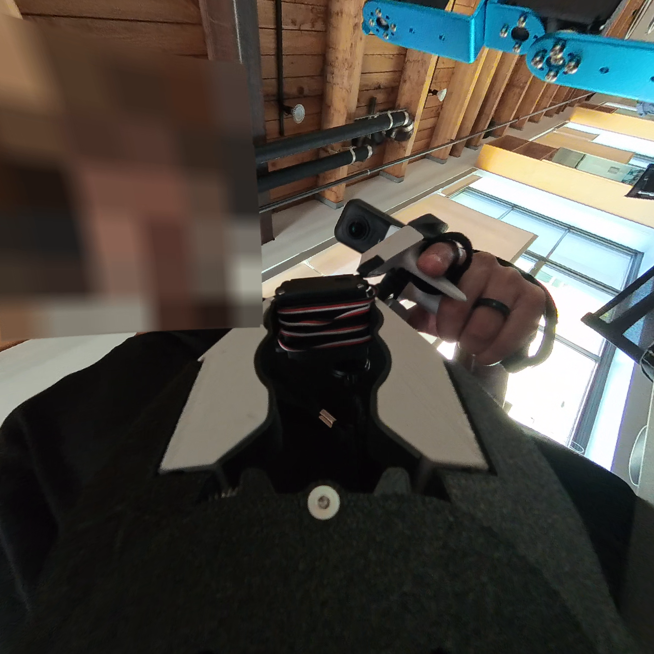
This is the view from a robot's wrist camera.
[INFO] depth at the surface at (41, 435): 9.7 in
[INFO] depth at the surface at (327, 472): 8.6 in
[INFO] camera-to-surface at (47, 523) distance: 8.1 in
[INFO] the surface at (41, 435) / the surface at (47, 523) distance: 3.1 in
